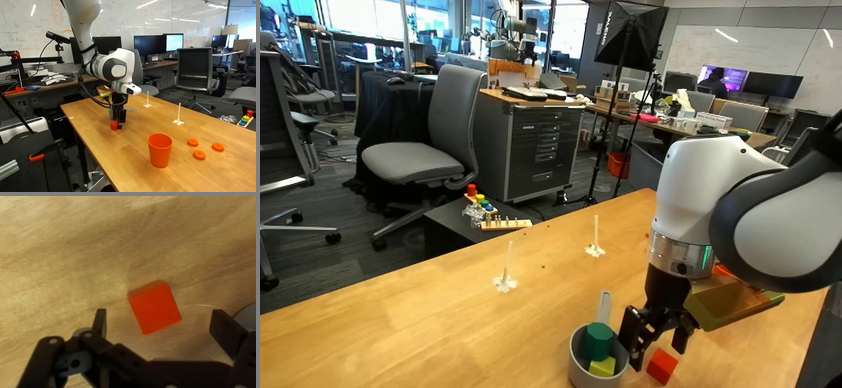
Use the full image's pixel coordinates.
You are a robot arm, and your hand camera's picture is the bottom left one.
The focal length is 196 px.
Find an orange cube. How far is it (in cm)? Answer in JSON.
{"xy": [155, 310], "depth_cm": 14.9}
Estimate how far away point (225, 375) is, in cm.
8.6
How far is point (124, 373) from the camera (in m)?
0.081
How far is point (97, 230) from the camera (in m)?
0.167
